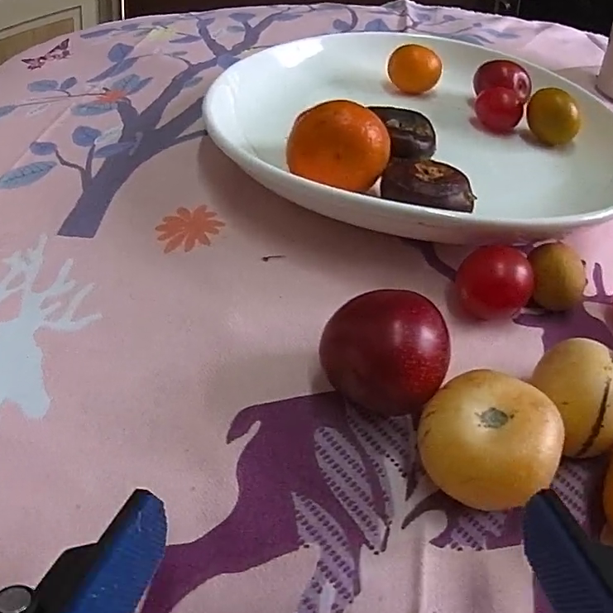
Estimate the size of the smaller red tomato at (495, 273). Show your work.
Actual size ≈ 2.7 cm
Endpoints: (495, 246), (495, 318)
Size in the image = 318 − 246 = 72 px
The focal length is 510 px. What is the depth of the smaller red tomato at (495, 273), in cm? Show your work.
Depth = focal length × actual size / size in the image = 510 × 2.7 / 72 = 19.1 cm
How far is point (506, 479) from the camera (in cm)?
13.3
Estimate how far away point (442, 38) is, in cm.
33.2
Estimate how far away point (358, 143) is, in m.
0.208
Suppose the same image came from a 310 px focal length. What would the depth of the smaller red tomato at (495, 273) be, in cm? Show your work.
Depth = focal length × actual size / size in the image = 310 × 2.7 / 72 = 11.6 cm
